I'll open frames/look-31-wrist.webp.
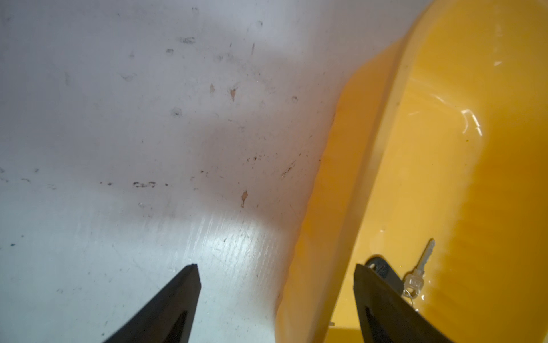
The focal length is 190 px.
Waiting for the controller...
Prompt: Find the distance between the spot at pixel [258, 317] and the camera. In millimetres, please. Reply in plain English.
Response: Depth: 145 mm.

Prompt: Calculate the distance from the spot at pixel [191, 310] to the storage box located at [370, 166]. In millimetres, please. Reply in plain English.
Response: Looks like 98 mm.

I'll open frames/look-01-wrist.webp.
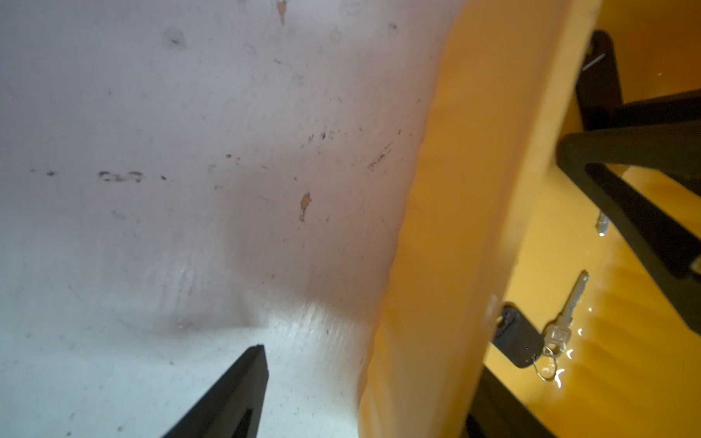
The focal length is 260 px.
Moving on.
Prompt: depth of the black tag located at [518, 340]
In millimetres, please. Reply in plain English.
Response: The black tag located at [518, 340] sits about 145 mm away.

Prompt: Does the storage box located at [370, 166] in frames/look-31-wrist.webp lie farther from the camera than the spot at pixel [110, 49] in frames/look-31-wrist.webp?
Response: No.

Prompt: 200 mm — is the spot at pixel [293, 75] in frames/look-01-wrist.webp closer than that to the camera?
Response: Yes.

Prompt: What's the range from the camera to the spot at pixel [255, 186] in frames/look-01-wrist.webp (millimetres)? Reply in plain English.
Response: Maybe 96 mm.

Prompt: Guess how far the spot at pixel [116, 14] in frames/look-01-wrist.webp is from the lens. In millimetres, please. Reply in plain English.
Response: About 76 mm.

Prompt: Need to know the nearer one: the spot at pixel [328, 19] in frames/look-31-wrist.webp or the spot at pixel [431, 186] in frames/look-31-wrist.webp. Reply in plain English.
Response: The spot at pixel [328, 19] in frames/look-31-wrist.webp is in front.

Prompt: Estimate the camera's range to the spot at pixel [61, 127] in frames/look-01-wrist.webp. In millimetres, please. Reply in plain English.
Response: It's 79 mm away.

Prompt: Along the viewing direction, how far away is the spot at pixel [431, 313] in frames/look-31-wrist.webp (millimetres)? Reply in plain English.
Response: 164 mm from the camera.

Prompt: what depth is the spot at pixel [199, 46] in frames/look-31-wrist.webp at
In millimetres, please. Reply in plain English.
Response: Somewhere near 109 mm.

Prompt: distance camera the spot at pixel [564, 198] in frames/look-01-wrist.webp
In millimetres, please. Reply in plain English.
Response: The camera is 134 mm from the spot at pixel [564, 198] in frames/look-01-wrist.webp.

